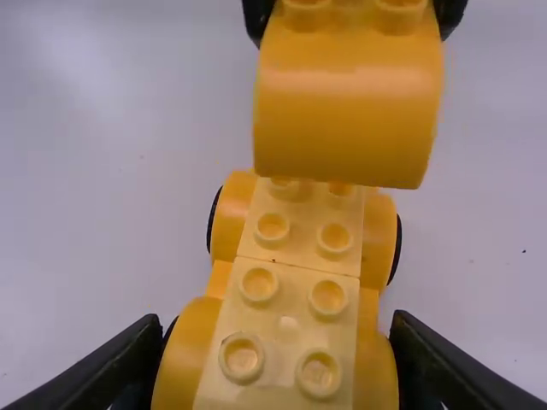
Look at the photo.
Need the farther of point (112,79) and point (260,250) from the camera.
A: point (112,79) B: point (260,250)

A

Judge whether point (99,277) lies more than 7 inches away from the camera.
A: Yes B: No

B

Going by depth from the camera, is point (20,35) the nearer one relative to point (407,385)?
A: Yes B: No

B

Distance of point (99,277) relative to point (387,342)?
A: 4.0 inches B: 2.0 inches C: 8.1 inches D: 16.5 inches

A

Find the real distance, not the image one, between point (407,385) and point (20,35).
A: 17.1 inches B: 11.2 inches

B

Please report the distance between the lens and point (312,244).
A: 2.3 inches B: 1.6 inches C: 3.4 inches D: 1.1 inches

C

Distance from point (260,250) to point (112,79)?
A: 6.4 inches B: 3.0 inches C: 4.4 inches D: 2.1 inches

A

